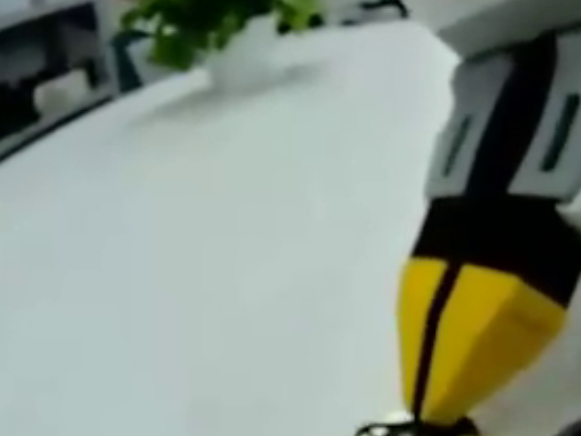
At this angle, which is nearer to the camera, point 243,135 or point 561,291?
point 561,291

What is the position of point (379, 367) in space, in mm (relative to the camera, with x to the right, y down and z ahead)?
(35, 61, 173)

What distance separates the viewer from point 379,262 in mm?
238

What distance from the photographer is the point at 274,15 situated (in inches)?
29.43

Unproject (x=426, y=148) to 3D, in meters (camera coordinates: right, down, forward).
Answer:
(0.115, -0.061, 0.367)

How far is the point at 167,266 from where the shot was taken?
0.288m

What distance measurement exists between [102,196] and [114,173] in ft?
0.234

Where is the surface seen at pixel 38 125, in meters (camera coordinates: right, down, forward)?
(-1.274, -0.455, 1.934)

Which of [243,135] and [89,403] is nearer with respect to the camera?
[89,403]

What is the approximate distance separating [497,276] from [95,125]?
37.55 inches

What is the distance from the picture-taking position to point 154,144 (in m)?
0.596

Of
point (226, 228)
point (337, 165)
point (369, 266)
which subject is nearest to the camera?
point (369, 266)

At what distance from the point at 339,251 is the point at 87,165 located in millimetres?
487

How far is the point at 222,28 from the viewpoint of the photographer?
0.704m

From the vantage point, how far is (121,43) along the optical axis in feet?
4.533

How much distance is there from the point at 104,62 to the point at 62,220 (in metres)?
2.723

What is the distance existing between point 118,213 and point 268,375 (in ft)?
0.882

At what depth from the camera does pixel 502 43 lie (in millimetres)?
137

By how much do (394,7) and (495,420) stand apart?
6.654 ft

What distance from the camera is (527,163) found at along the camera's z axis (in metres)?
0.109

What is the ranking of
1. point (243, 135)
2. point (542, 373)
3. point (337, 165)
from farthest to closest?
point (243, 135), point (337, 165), point (542, 373)

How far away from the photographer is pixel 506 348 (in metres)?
0.101

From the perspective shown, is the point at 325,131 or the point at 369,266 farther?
the point at 325,131
